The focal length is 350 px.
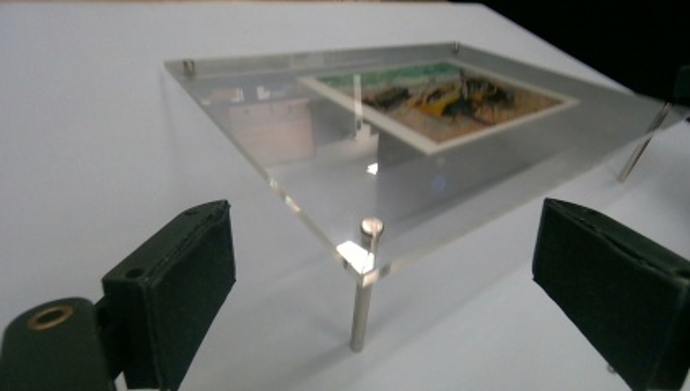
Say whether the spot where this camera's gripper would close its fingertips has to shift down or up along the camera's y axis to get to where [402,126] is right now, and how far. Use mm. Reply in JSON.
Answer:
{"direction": "up", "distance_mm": 48}

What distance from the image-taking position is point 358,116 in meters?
0.210

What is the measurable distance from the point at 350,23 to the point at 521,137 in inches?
11.26

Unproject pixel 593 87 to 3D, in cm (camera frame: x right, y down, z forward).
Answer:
(21.7, -9.5, 30.7)

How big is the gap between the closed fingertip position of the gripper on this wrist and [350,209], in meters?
0.017

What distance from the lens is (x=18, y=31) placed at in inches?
10.18

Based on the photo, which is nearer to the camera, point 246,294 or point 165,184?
point 246,294

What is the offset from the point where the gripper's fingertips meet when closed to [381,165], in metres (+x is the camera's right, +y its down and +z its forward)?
(0.007, -0.022, 0.051)

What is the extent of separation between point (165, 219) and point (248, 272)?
0.053 meters

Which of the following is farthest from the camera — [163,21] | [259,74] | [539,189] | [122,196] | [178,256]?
[163,21]

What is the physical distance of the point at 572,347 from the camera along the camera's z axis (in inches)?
7.14

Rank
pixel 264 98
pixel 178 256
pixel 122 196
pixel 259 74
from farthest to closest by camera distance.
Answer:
pixel 259 74
pixel 264 98
pixel 122 196
pixel 178 256

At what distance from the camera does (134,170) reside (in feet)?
0.644

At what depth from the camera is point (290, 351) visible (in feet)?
0.492

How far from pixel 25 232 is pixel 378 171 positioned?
0.162 m

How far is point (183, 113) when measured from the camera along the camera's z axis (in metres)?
0.238

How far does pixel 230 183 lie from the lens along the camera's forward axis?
0.676 feet

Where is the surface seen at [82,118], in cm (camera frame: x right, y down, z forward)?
(-16.1, -4.8, 21.5)

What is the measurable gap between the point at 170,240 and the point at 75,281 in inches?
4.53

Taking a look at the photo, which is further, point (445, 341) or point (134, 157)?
point (134, 157)

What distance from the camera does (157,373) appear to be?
6.1 centimetres

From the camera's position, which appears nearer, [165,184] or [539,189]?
[539,189]

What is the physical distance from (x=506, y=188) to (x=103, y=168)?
208 millimetres

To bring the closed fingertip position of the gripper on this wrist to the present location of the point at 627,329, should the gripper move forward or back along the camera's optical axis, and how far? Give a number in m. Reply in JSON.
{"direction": "back", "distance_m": 0.046}

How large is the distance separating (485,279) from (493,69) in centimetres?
21.8

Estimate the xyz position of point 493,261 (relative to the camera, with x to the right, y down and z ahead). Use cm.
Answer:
(8.9, 3.9, 21.0)

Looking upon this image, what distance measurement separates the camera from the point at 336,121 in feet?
0.663
